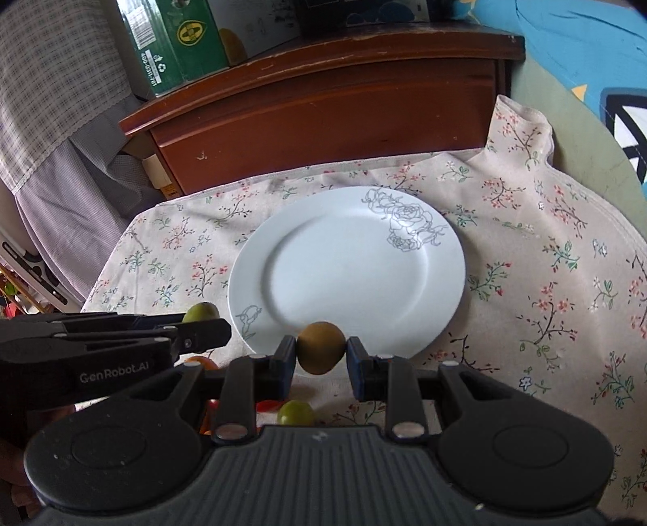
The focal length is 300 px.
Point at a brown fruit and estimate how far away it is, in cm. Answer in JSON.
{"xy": [320, 342], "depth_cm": 13.6}
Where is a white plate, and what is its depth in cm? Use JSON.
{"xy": [371, 261], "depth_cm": 25.9}
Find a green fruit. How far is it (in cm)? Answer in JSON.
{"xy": [295, 413], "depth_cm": 16.8}
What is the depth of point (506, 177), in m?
0.29
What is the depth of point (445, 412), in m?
0.07
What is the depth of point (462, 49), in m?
0.21
